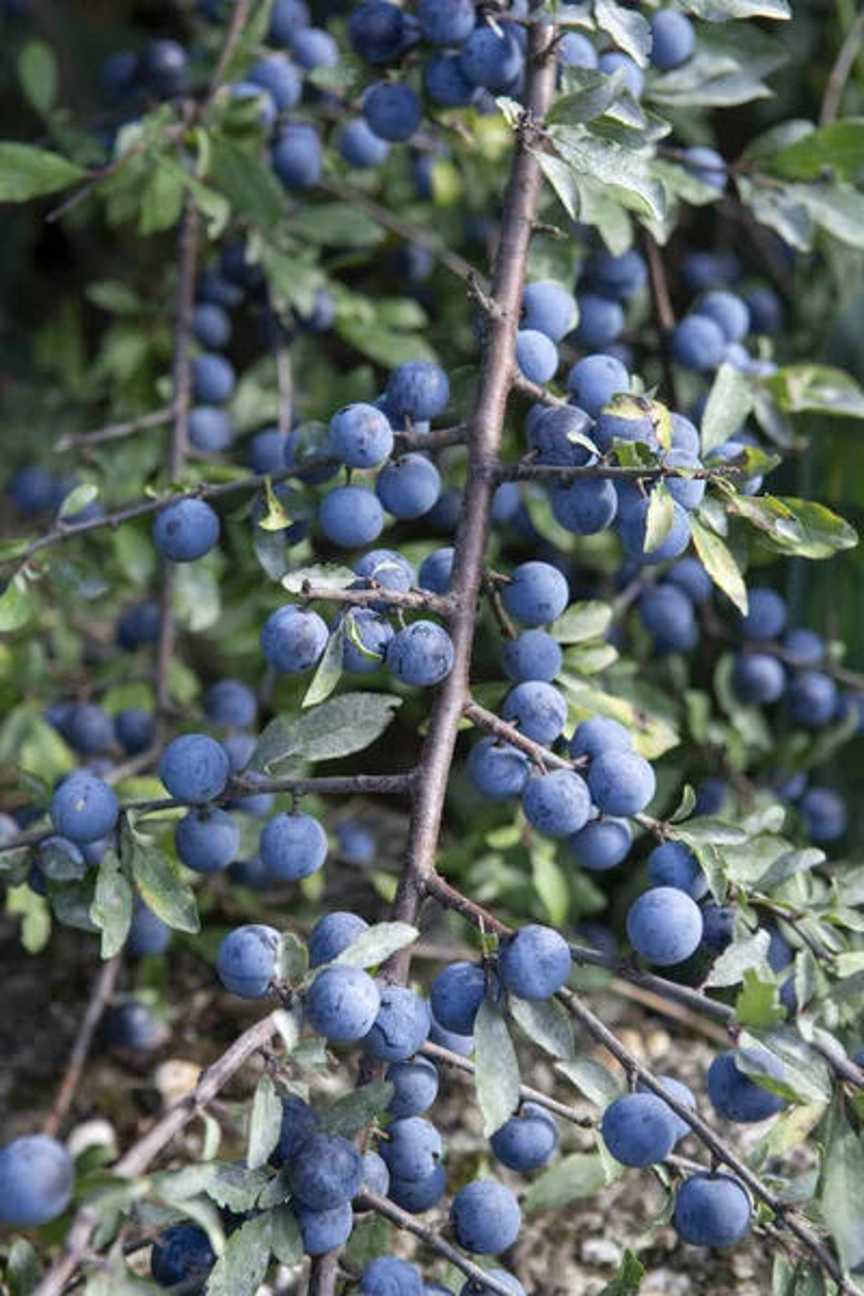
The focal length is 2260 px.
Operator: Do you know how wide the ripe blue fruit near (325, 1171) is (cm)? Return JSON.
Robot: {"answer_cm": 1.2}
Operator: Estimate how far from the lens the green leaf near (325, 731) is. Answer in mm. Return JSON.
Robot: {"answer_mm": 391}
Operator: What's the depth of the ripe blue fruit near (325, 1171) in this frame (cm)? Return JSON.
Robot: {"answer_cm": 35.6}
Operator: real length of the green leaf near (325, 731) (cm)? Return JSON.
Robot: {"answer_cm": 2.7}
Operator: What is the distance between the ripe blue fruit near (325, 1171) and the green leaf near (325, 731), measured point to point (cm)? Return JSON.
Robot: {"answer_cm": 7.6}
